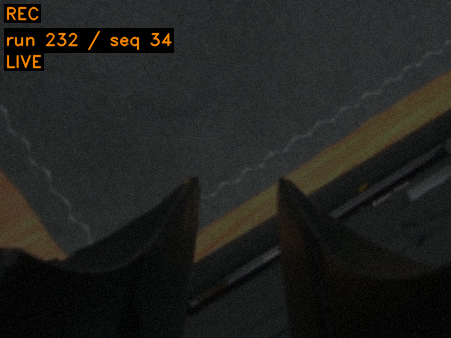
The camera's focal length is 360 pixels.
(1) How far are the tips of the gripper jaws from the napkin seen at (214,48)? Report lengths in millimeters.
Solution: 133 mm
